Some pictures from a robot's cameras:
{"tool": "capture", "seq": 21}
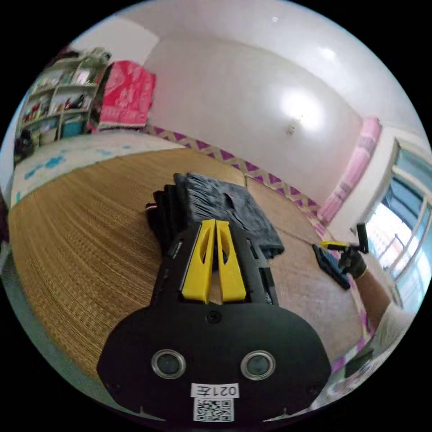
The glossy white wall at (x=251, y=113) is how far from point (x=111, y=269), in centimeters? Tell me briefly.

Somewhere around 208 cm.

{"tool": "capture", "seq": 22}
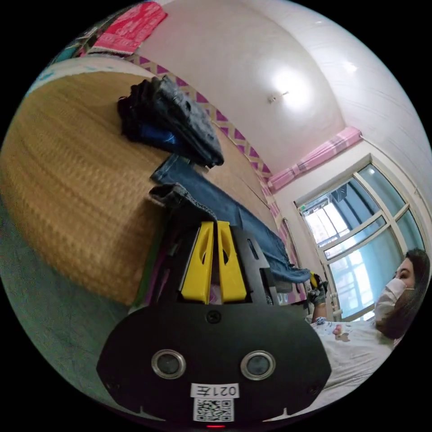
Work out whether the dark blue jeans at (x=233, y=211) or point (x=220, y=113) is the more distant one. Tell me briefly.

Farther: point (x=220, y=113)

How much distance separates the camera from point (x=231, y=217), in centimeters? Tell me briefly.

The camera is 55 cm from point (x=231, y=217).

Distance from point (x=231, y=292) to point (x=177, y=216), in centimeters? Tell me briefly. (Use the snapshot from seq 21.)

That's roughly 27 cm.

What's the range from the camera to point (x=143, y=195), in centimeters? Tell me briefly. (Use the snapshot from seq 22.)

Close to 26 cm.

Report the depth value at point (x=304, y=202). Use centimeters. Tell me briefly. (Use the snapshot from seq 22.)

Roughly 186 cm.

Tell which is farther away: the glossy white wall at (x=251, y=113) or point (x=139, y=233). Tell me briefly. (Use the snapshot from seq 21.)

The glossy white wall at (x=251, y=113) is further.

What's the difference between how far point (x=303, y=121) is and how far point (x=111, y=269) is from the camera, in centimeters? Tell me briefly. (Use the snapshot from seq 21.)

Just about 101 cm.

